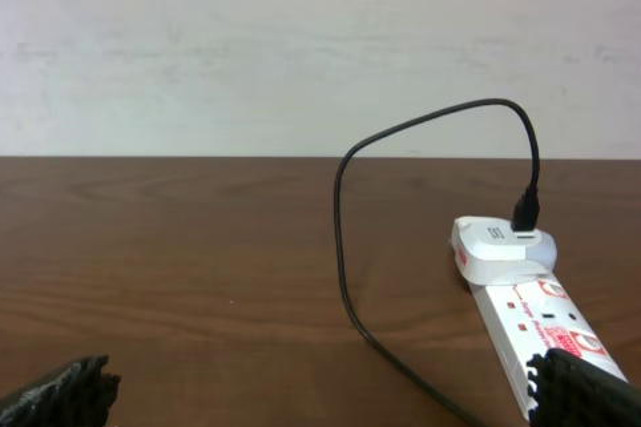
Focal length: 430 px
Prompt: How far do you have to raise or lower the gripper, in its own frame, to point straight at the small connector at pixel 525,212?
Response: Down by 4.8 centimeters

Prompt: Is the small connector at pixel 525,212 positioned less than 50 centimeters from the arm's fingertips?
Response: Yes

